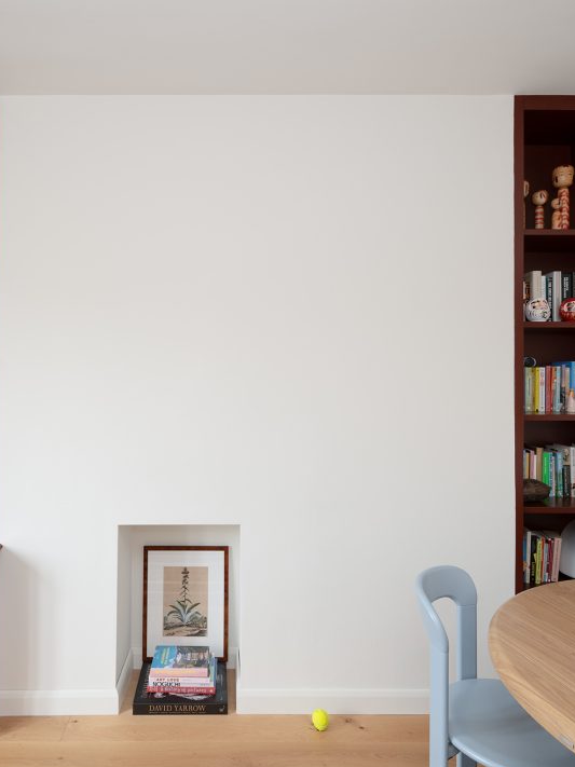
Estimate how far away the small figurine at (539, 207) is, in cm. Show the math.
Opposite edges: (540, 189), (535, 229)
True size ~ 17.0 cm
Apparent size = sqrt((540 - 535)**2 + (229 - 189)**2) = 40 px
Focal length ~ 640 px
Depth = focal length * true size / apparent size = 640 * 17.0 / 40 = 272.0 cm
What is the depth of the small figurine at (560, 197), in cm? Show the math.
Opposite edges: (564, 165), (558, 230)
True size ~ 27.6 cm
Apparent size = sqrt((564 - 558)**2 + (230 - 165)**2) = 65 px
Depth = focal length * true size / apparent size = 640 * 27.6 / 65 = 271.8 cm
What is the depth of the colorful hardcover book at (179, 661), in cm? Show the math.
Opposite edges: (152, 659), (216, 662)
True size ~ 28.0 cm
Apparent size = sqrt((216 - 152)**2 + (662 - 659)**2) = 64 px
Depth = focal length * true size / apparent size = 640 * 28.0 / 64 = 280.0 cm
